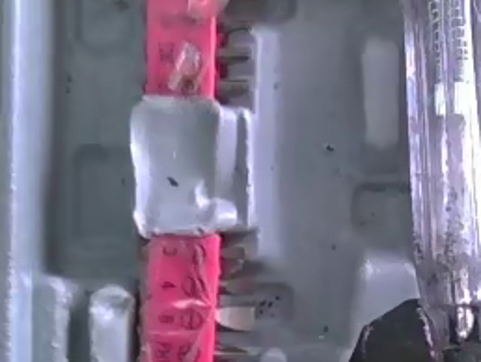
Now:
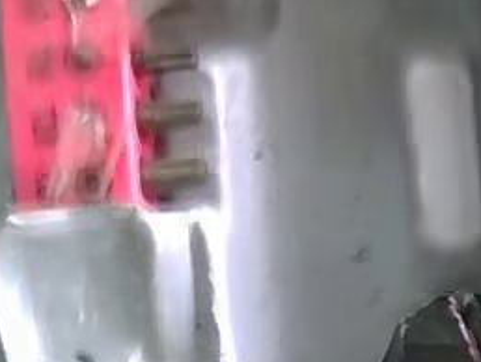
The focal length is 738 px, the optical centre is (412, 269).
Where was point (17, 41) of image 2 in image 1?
[156, 6]
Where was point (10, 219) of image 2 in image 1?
[143, 97]
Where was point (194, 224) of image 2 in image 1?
[241, 115]
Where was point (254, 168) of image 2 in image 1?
[273, 92]
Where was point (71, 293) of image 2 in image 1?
[171, 143]
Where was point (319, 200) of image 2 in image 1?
[308, 114]
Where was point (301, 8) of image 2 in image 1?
[308, 6]
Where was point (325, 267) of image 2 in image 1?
[308, 152]
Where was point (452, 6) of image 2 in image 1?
[392, 15]
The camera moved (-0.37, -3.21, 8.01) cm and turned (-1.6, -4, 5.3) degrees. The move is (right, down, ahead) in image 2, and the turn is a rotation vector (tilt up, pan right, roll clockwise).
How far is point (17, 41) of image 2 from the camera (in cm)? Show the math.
Match in image 1: (156, 6)
Lens distortion: too large to triangulate
Depth ~ 9.0 cm
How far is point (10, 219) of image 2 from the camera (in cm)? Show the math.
Match in image 1: (143, 97)
Lens distortion: too large to triangulate
Depth ~ 8.8 cm
